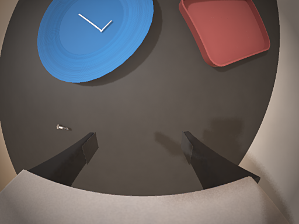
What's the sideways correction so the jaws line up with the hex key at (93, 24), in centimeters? 8.3 cm left.
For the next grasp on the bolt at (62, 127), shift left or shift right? From what I can see, left.
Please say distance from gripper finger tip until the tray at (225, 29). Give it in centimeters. About 25.0 cm.
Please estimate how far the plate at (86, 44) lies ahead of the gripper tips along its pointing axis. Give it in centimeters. 9.1 cm along the approach axis.
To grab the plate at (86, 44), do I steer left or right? The plate at (86, 44)? left.
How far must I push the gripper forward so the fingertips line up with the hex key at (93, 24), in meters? Estimated 0.087 m.
